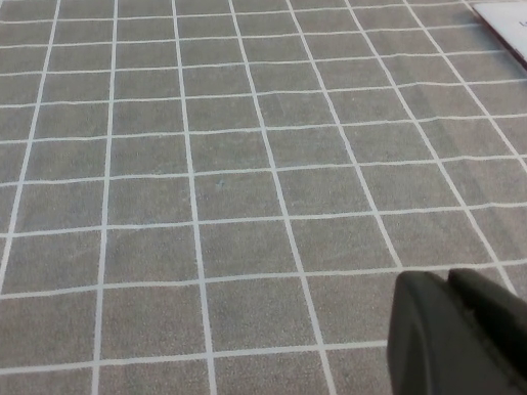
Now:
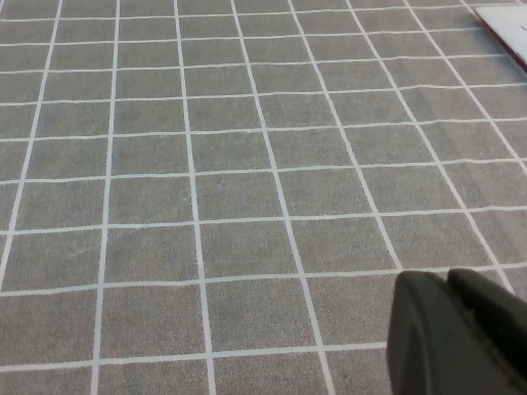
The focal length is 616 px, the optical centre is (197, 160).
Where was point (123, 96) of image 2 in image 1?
[121, 97]
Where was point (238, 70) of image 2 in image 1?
[237, 69]
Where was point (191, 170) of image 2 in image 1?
[190, 170]
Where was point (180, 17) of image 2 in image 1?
[178, 17]
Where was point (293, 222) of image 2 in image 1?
[292, 221]
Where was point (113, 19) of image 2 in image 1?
[111, 20]
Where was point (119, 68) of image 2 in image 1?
[117, 68]
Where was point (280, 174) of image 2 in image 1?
[279, 173]
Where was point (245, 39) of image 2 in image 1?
[243, 38]
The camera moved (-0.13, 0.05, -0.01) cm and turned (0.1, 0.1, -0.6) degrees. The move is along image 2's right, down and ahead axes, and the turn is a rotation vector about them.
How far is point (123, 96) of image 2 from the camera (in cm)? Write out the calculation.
Same point in image 1: (121, 97)
Lens distortion: small
Without the rotation = (121, 97) rotated by (-0.1, -0.1, 0.6) degrees = (121, 97)
Disparity in x = 121 - 123 = -2 px, too small to triangulate
Depth by eye ≈ 44.4 cm
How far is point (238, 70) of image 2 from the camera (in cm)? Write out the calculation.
Same point in image 1: (237, 69)
Lens distortion: small
Without the rotation = (237, 69) rotated by (-0.1, -0.1, 0.6) degrees = (237, 71)
Disparity in x = 237 - 238 = -1 px, too small to triangulate
Depth by eye ≈ 47.4 cm
